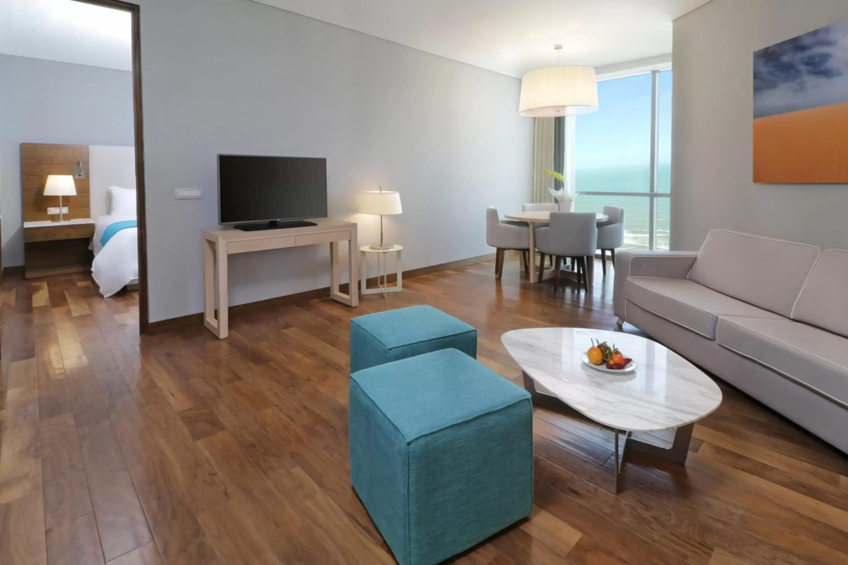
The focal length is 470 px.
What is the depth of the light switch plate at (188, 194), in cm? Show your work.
Edges: (174, 193), (201, 193)
Real size ≈ 21.4 cm
Apparent size = 201 - 174 = 27 px
Depth = focal length × real size / apparent size = 470 × 21.4 / 27 = 372.5 cm
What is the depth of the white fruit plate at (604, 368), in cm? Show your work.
Edges: (581, 360), (636, 367)
Real size ≈ 22.6 cm
Apparent size = √((636 - 581)² + (367 - 360)²) = 55 px
Depth = focal length × real size / apparent size = 470 × 22.6 / 55 = 193.1 cm
